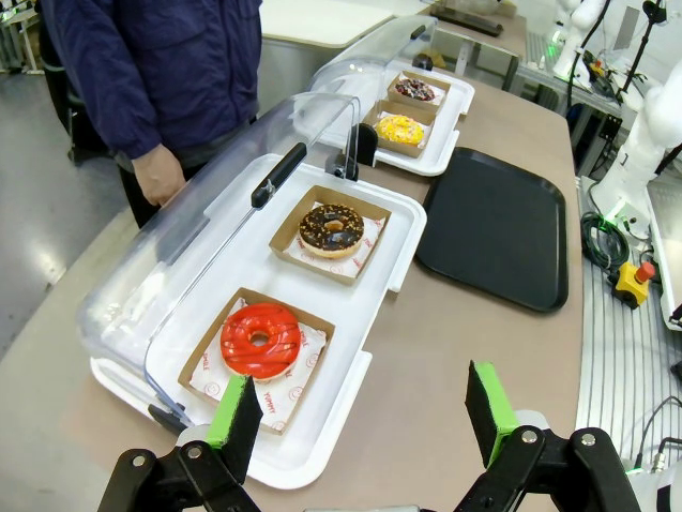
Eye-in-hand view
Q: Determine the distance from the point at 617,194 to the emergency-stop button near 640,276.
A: Around 26.1 cm
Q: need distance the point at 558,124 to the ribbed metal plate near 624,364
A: Around 67.2 cm
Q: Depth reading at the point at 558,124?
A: Around 92.9 cm
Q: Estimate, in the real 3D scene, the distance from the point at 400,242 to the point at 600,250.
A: Around 55.6 cm
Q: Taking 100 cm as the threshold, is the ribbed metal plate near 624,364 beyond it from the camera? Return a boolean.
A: False
